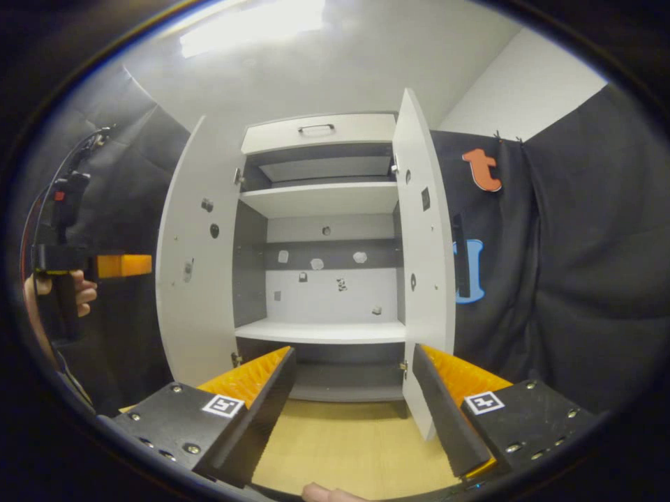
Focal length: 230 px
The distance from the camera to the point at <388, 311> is 83.7 cm.
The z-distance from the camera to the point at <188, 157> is 40.3 cm.
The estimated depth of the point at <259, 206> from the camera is 77.1 cm.
